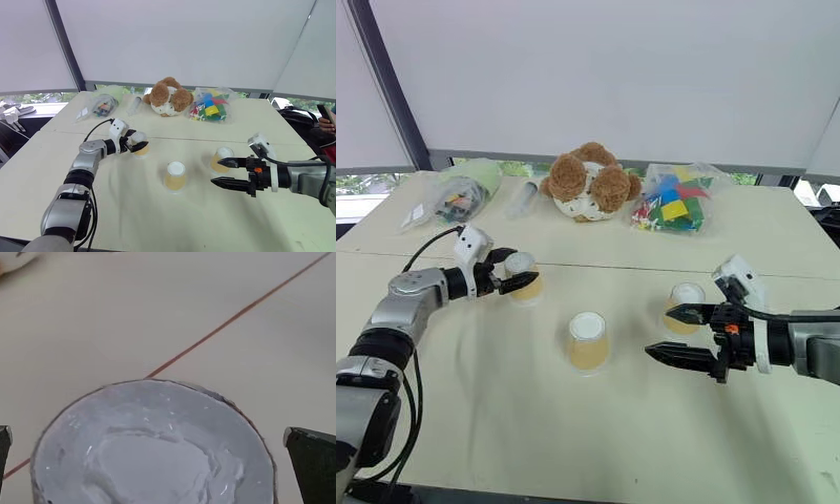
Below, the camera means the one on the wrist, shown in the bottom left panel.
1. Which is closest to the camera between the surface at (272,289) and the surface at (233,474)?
the surface at (233,474)
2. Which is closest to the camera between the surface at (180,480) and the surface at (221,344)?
the surface at (180,480)
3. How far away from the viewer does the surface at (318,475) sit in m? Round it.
0.09 m
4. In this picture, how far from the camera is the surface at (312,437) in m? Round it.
0.10 m
